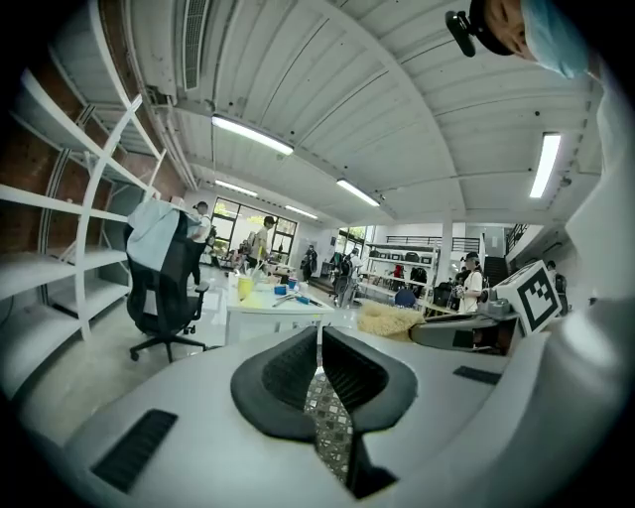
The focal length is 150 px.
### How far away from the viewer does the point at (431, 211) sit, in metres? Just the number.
3.26

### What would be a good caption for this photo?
A fisheye view from a gripper in a bright workshop with people, tables and shelves.

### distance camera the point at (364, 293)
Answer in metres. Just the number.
4.49

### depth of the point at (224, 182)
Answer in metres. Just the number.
3.50

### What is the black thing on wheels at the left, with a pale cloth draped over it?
An office chair

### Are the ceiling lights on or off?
Switched on

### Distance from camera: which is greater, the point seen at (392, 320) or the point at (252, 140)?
point at (252, 140)

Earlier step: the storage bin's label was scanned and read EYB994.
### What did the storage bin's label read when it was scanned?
EYB994

